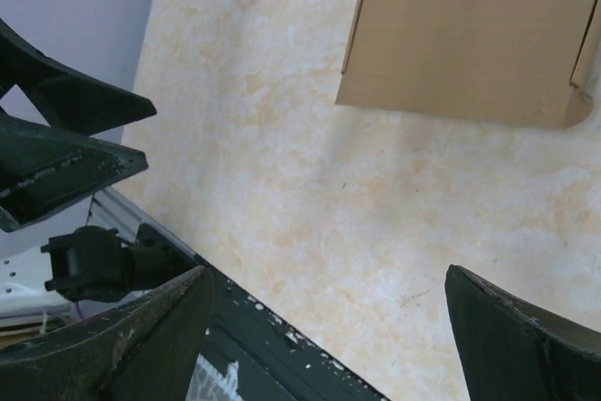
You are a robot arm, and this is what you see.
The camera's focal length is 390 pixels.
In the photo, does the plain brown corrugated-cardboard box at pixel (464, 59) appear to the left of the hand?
No.
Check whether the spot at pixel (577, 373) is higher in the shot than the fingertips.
No.
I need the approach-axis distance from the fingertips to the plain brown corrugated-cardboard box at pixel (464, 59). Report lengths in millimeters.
202 mm.
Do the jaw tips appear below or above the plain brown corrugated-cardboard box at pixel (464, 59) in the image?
Below.
